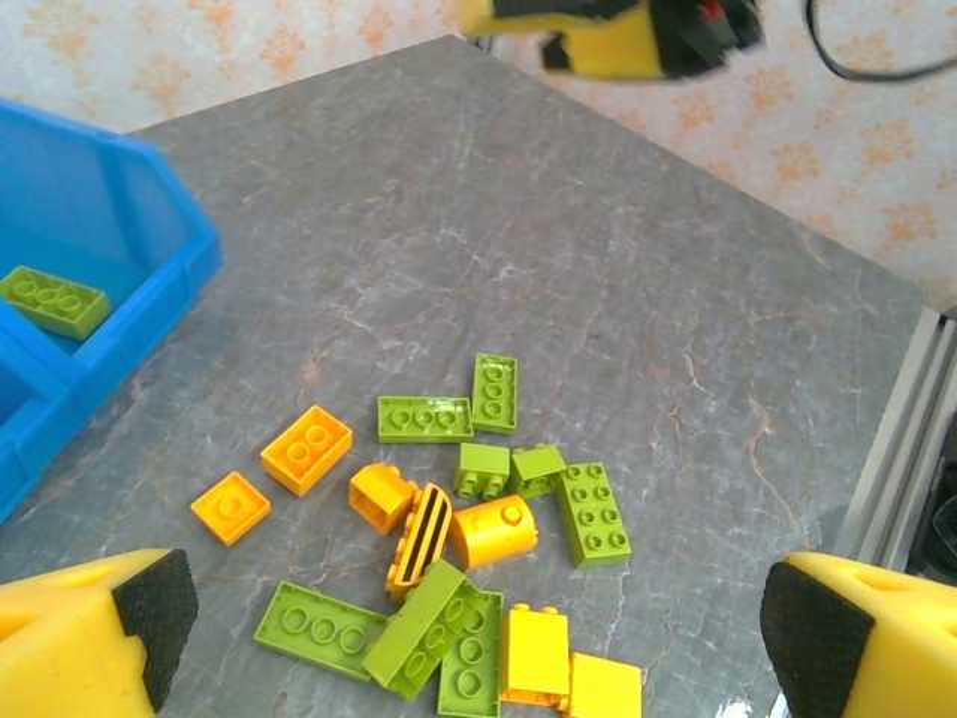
To blur out the small orange plastic brick at pixel 231,507 for privacy, which half of the image should I blur, right or left?
Left.

To turn away from the green brick at pixel 314,627, should the wrist camera pan right or left?
Right.

To close up the packing gap between the gripper and the small orange plastic brick at pixel 231,507, which direction should the small orange plastic brick at pixel 231,507 be pushed, as seen from the camera, right or left?
Right.

Using screen coordinates where y increases downward, is the dy needed to move a cursor from the small orange plastic brick at pixel 231,507 to the green brick at pixel 314,627 negative or positive?
Positive.

